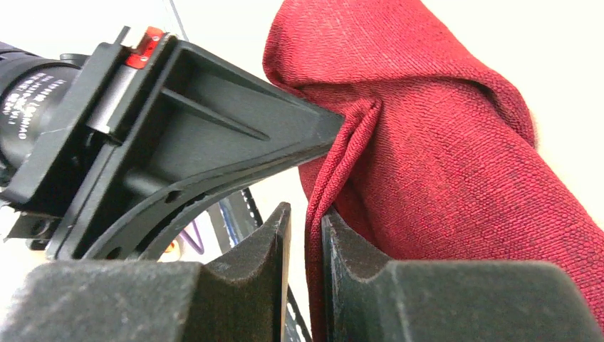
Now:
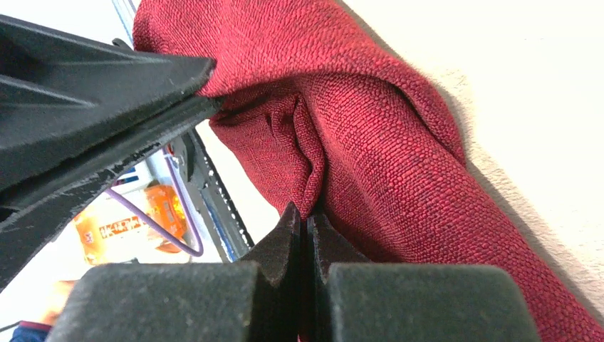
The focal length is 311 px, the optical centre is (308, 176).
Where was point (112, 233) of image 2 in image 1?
hidden
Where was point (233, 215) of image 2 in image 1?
[251, 213]
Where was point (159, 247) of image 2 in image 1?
hidden
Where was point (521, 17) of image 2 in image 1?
out of view
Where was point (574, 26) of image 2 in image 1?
out of view
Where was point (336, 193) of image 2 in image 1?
[404, 185]
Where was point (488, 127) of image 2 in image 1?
[567, 133]
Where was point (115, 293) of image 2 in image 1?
on the gripper
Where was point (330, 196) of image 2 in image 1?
[396, 187]
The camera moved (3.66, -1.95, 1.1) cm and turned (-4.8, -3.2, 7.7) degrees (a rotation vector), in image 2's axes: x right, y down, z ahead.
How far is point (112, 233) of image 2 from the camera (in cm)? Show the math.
Match in image 1: hidden, so can't triangulate
Depth ≈ 46.9 cm
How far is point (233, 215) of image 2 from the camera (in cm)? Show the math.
Match in image 1: (251, 213)
Lens distortion: small
With the camera's turn undone = (251, 213) rotated by (4.8, 3.2, -7.7) degrees = (273, 193)
Disparity in x = 273 − 233 = 40 px
Pixels from centre = 273 − 308 = -35 px
Depth = (focal length × move right − pixels from centre × move ahead) ÷ disparity = (311 × 3.66 − (-35) × 1.1) ÷ 40 = (1138.26 − (-38.5)) ÷ 40 = 1176.76 ÷ 40 = 29.4 cm
